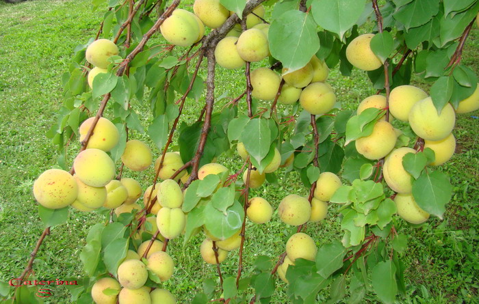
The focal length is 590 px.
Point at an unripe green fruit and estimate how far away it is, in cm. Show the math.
Location: (432, 120)
Endpoints: (409, 113), (454, 126)
Apparent size = sqrt((454 - 409)^2 + (126 - 113)^2) = 47 px
Physical size ≈ 4.8 cm
Depth = focal length * physical size / apparent size = 590 * 4.8 / 47 = 60.3 cm
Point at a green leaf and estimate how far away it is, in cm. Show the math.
Location: (293, 39)
Endpoints: (293, 10), (293, 71)
Apparent size = 71 - 10 = 61 px
Physical size ≈ 5.9 cm
Depth = focal length * physical size / apparent size = 590 * 5.9 / 61 = 57.1 cm
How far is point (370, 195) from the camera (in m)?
0.621
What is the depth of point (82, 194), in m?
0.659
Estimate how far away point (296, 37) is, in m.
0.570
